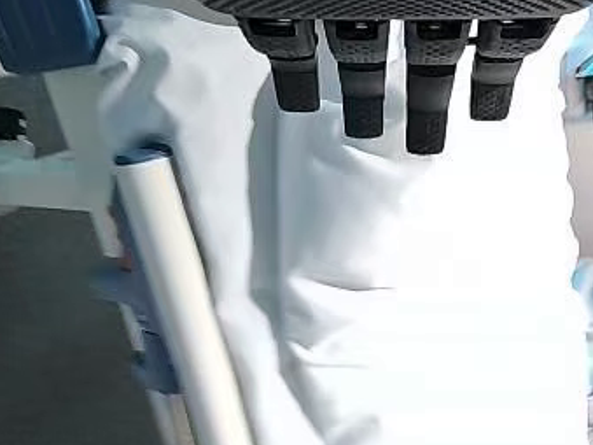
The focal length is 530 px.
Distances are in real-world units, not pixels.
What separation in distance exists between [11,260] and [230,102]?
23.24 inches

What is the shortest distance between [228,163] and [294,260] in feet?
0.23

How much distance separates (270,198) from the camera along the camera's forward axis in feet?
1.08

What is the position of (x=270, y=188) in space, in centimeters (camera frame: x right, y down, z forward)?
(-1.5, -2.1, 32.8)

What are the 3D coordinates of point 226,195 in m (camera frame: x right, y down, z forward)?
(-0.040, -0.016, 0.325)

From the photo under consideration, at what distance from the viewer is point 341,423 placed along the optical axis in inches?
15.22

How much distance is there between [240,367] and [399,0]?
1.038 ft

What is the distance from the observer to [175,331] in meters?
0.34

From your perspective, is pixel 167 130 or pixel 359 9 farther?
pixel 167 130

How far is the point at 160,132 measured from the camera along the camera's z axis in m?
0.31

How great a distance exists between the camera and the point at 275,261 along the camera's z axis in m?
0.34

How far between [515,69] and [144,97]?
0.722ft

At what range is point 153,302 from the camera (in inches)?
13.41

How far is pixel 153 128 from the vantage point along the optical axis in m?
0.31

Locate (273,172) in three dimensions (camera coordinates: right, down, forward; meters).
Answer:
(-0.013, -0.030, 0.325)

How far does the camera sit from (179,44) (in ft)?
1.01

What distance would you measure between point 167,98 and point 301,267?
125 mm

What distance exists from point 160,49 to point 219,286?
0.459 ft

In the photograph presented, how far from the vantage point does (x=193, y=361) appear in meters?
0.35
